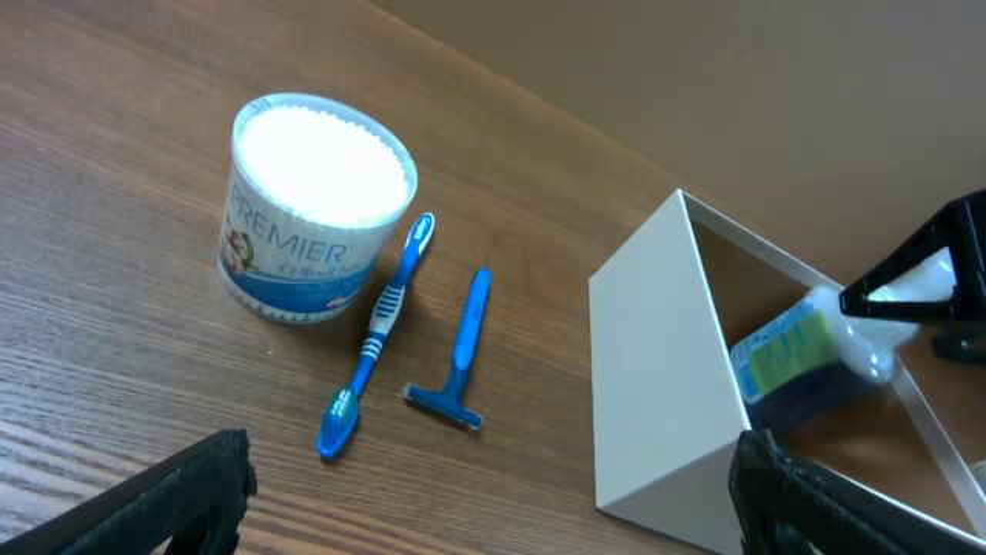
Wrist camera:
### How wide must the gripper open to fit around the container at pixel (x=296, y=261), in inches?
2.8in.

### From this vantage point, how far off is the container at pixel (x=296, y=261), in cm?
21.6cm.

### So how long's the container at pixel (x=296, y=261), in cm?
10.9cm.

